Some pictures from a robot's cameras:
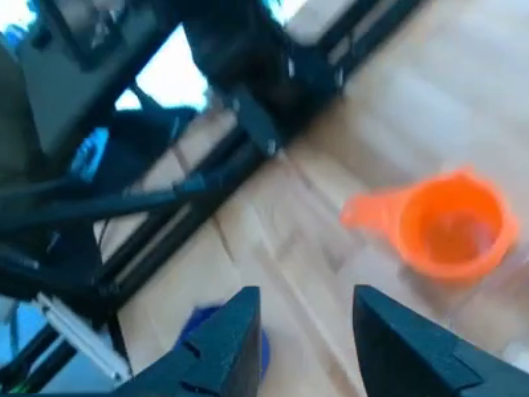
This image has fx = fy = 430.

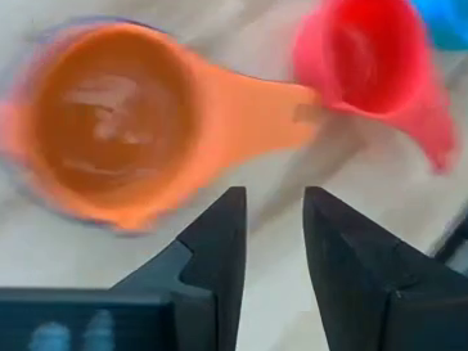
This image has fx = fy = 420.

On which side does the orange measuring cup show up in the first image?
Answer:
right
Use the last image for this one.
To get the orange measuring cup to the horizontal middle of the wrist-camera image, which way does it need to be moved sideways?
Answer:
right
